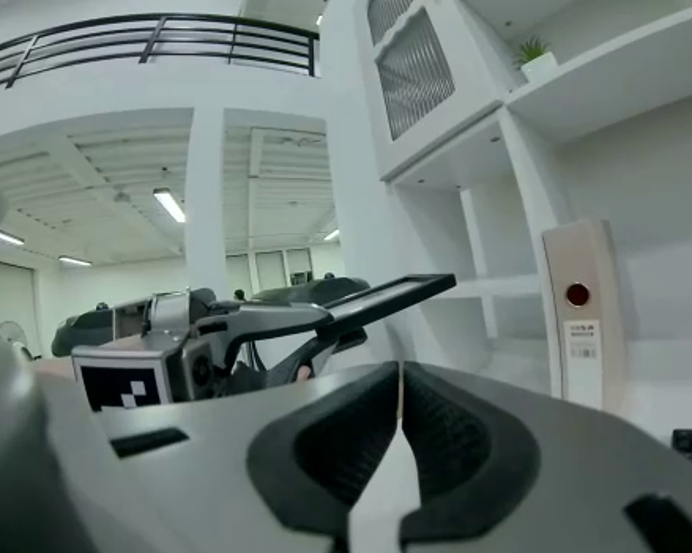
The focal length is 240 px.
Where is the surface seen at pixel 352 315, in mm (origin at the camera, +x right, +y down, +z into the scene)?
(5, 37, 226)

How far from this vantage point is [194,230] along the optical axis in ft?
4.506

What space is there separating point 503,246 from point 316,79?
2.144 meters

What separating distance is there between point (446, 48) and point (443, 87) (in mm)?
74

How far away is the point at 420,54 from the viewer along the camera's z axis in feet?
1.060

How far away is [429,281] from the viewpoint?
0.251 metres

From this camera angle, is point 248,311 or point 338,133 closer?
point 248,311

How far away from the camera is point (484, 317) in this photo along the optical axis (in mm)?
570

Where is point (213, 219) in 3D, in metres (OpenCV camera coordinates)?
(-0.838, -0.331, 1.431)

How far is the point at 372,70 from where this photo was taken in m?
0.456

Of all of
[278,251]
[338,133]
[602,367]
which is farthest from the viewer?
[278,251]

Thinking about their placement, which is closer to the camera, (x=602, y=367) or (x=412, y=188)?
(x=602, y=367)

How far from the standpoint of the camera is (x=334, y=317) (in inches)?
9.03

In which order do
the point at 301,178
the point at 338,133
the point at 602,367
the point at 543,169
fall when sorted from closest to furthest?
1. the point at 602,367
2. the point at 543,169
3. the point at 338,133
4. the point at 301,178

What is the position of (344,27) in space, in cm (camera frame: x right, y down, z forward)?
(-12.4, -184.0, 125.2)

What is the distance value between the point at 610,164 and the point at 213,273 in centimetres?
176.4

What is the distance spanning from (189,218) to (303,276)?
318.6 cm

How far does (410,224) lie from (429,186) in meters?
0.113

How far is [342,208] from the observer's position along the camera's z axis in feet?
5.193

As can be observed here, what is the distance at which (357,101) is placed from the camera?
1.218 metres

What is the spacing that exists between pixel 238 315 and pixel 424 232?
16.45 inches

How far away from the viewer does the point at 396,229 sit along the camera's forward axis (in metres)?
0.487

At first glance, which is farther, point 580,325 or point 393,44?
point 393,44
